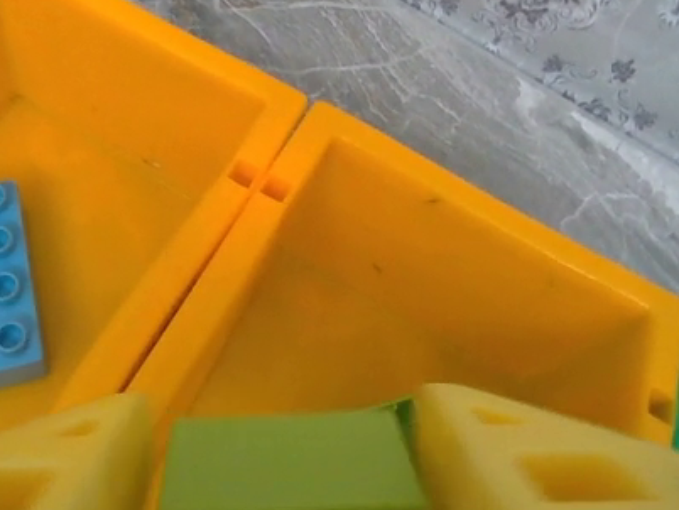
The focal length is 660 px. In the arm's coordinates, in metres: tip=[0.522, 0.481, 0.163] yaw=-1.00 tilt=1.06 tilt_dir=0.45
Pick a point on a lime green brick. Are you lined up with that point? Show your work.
Lime green brick: pixel (291, 492)
Going straight down, the gripper lands at: (283, 420)
Gap right in the image ≈ -0.003 m
Gap up in the image ≈ -0.011 m
Image right, in the arm's axes = (cos(yaw), sin(yaw)) = (cos(-1.00), sin(-1.00)) = (0.540, -0.841)
Image up, in the arm's axes = (-sin(yaw), cos(yaw)) = (0.841, 0.540)
Move = gap right × image right + gap up × image up = -0.003 × (0.540, -0.841) + (-0.011) × (0.841, 0.540) = (-0.011, -0.003) m
Target = tip + move = (0.522, 0.481) + (-0.011, -0.003) = (0.511, 0.478) m
Length of the move = √((-0.011)² + (-0.003)²) = 0.011 m
Lined up (within 0.02 m)? 0.011 < 0.02, so yes
